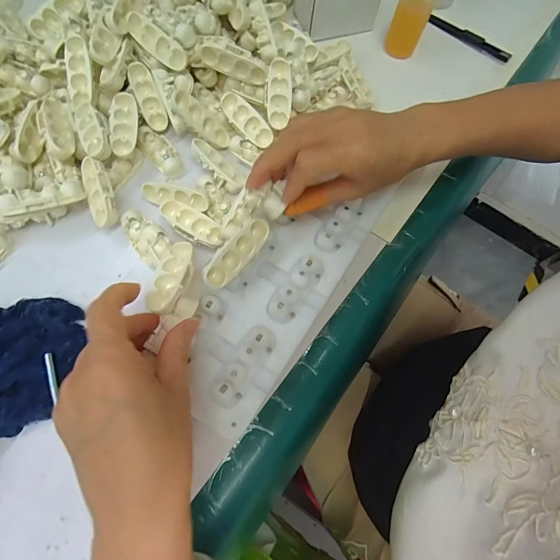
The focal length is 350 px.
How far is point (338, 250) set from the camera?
0.301 meters

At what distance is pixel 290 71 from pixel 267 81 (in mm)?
25

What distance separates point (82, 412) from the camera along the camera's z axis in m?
0.169

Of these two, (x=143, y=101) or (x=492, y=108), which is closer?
(x=492, y=108)

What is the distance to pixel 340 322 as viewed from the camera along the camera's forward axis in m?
0.300

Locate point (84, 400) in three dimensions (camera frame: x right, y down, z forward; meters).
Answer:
(-0.094, 0.058, 0.169)

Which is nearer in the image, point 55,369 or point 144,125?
point 55,369

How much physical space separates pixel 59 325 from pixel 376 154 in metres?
0.263

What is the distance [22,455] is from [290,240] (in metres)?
0.253

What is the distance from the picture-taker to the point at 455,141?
0.924ft

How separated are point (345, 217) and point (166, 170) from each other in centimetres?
17.5

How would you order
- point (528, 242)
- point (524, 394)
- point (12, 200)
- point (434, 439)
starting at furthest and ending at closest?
point (528, 242), point (12, 200), point (434, 439), point (524, 394)

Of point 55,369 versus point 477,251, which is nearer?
point 55,369

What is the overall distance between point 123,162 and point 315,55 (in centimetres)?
22.7

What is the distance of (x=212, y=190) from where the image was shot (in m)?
0.323

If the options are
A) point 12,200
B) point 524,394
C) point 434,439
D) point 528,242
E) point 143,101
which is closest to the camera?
point 524,394

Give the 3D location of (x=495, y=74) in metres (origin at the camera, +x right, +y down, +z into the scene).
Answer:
(0.267, -0.255, 0.435)

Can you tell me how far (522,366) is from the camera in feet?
0.776

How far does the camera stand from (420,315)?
46.9cm

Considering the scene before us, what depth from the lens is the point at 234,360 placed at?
260mm

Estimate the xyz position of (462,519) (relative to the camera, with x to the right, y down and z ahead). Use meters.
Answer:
(0.113, 0.149, 0.218)

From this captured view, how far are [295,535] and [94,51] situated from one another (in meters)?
0.608

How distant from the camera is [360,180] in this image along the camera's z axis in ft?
0.844
